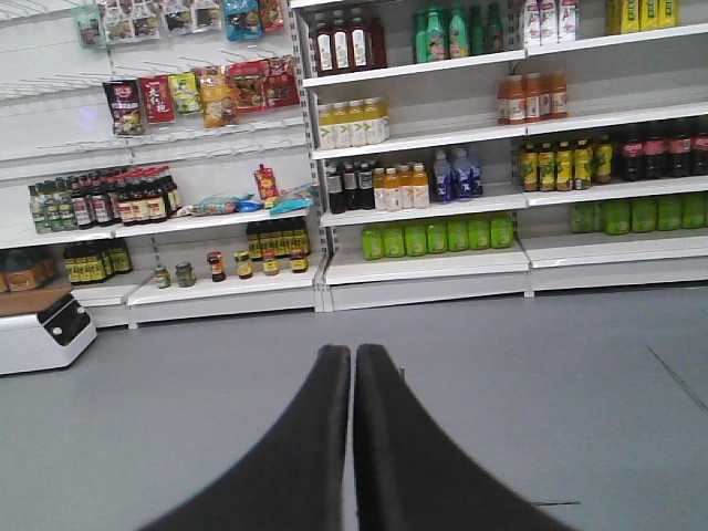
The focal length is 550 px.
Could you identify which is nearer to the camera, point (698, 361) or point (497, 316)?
point (698, 361)

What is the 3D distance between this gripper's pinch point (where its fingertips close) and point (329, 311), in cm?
233.8

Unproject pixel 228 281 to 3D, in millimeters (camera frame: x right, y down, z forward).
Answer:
(-578, 147, 2563)

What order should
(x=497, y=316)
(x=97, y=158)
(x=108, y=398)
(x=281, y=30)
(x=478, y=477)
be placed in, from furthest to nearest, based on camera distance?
(x=97, y=158) → (x=281, y=30) → (x=497, y=316) → (x=108, y=398) → (x=478, y=477)

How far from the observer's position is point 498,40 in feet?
7.60

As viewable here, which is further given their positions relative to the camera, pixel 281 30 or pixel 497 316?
pixel 281 30

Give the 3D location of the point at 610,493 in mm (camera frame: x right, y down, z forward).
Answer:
(595, 562, 1272)

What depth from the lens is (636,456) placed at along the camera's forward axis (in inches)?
54.05

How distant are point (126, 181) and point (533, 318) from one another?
185.9 cm

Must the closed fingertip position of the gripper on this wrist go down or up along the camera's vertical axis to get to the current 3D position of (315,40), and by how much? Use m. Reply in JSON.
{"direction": "up", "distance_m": 0.878}

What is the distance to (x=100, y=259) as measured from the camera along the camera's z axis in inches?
107.53

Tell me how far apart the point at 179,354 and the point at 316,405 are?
2.30 metres

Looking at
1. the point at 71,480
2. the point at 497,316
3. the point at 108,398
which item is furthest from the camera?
the point at 497,316

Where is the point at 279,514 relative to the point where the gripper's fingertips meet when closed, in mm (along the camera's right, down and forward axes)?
(-8, -1, -61)

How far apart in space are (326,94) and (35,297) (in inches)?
61.09

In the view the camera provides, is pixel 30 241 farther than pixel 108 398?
Yes

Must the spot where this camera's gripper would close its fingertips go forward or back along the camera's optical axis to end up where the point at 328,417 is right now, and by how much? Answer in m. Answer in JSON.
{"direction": "back", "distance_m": 0.035}

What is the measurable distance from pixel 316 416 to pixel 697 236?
2.66 meters

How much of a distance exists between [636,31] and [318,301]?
1668mm

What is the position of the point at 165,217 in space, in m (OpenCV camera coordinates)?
(-0.853, -0.151, 2.510)

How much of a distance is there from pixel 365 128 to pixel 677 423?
149.1cm

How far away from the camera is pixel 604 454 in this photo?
139.6 cm

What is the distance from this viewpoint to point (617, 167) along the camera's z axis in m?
2.34

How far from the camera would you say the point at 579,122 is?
2177mm

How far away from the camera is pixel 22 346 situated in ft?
7.32

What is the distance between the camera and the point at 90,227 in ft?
8.51

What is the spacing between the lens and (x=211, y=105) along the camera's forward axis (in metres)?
2.54
